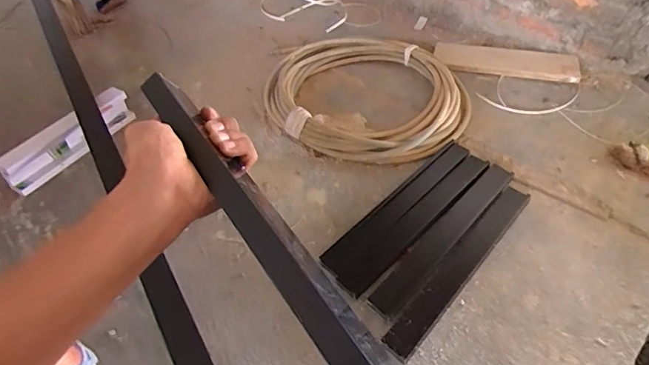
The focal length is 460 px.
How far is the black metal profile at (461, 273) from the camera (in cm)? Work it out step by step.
Edges: (518, 190), (392, 352)
Real size ≈ 34.4 cm
Size in the image = √((518 - 392)² + (352 - 190)²) = 205 px
Depth = focal length · real size / size in the image = 460 · 34.4 / 205 = 77.2 cm
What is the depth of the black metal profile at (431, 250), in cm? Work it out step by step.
Edges: (500, 167), (378, 311)
Real size ≈ 32.7 cm
Size in the image = √((500 - 378)² + (311 - 167)²) = 189 px
Depth = focal length · real size / size in the image = 460 · 32.7 / 189 = 79.6 cm
